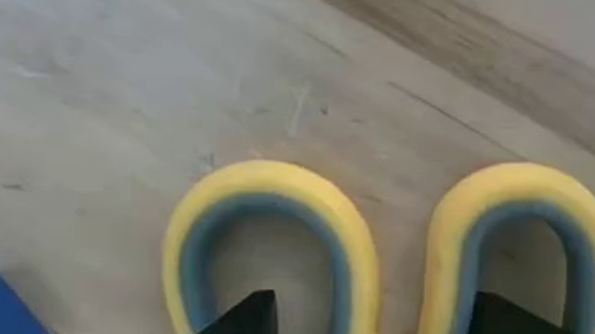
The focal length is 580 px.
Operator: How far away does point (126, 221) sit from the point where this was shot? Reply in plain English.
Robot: Measured from the camera, point (126, 221) is 10.8 centimeters away.
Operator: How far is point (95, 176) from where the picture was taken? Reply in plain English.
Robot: The photo places point (95, 176) at a depth of 10.7 centimeters.
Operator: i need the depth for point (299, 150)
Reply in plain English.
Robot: The estimated depth of point (299, 150) from the camera is 10.1 centimeters.
